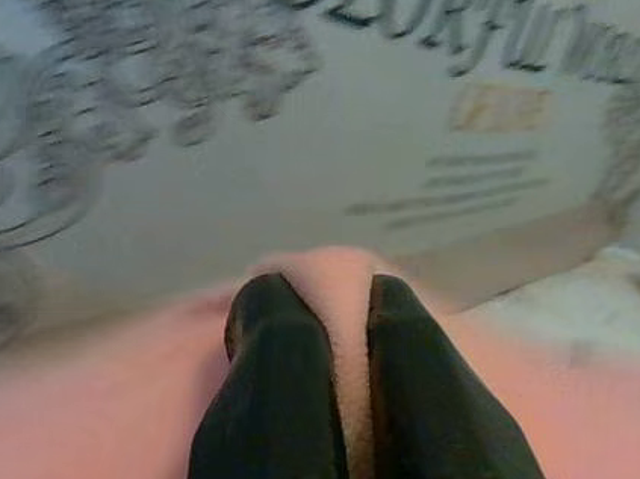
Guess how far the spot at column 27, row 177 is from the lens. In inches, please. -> ~10.3 inches.
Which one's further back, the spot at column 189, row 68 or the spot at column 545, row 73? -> The spot at column 545, row 73.
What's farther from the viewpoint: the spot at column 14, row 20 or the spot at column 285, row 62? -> The spot at column 285, row 62.
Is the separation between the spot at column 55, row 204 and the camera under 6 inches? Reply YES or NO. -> NO.
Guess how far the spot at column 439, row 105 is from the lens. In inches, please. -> ~19.2 inches.
